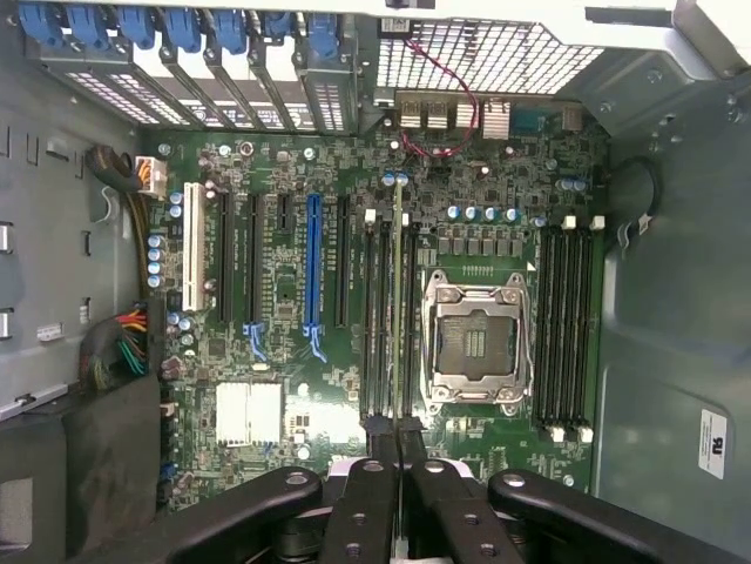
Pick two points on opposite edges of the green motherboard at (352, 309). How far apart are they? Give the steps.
Actual span ≈ 30.3 cm
Opposite edges: (168, 318), (599, 298)
Apparent span = √((599 - 168)² + (318 - 298)²) = 431 px
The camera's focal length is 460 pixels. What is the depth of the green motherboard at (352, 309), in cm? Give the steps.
Distance = focal length × actual span / apparent span = 460 × 30.3 / 431 = 32.3 cm
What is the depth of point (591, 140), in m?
0.327
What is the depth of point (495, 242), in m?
0.325
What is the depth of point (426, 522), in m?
0.092
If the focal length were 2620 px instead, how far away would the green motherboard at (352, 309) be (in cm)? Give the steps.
Distance = focal length × actual span / apparent span = 2620 × 30.3 / 431 = 184.2 cm
